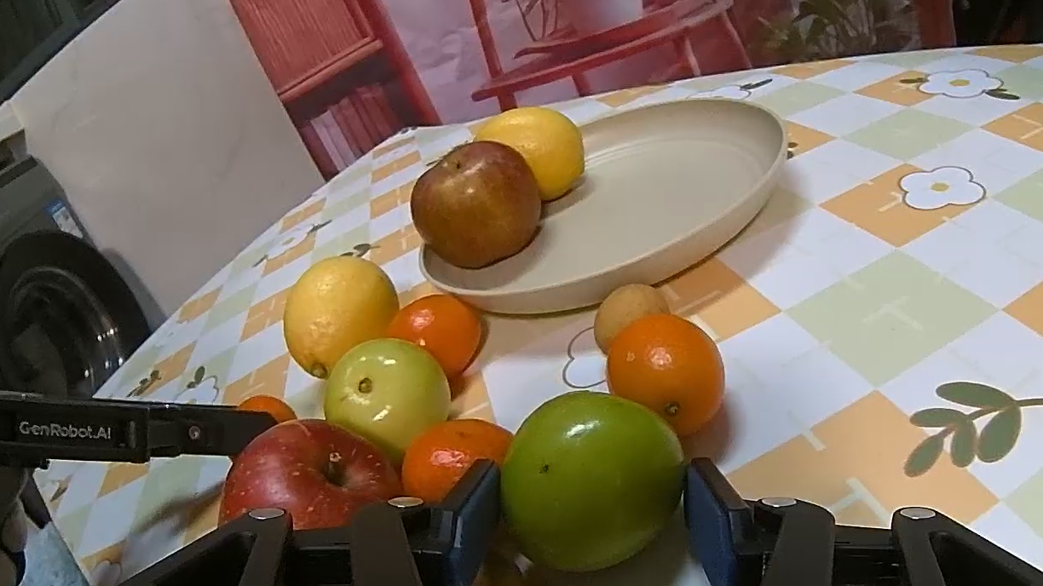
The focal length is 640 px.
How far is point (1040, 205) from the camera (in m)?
0.213
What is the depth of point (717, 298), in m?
0.246
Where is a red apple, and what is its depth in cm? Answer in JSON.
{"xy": [307, 468], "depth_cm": 15.9}
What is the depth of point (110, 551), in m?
0.254
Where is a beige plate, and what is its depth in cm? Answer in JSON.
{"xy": [676, 176], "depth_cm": 33.7}
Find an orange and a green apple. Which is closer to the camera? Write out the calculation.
Orange: at (662, 361), depth ≈ 17.9 cm
Green apple: at (590, 476), depth ≈ 12.8 cm
Compare the depths: 12.8 < 17.9
Closer: green apple
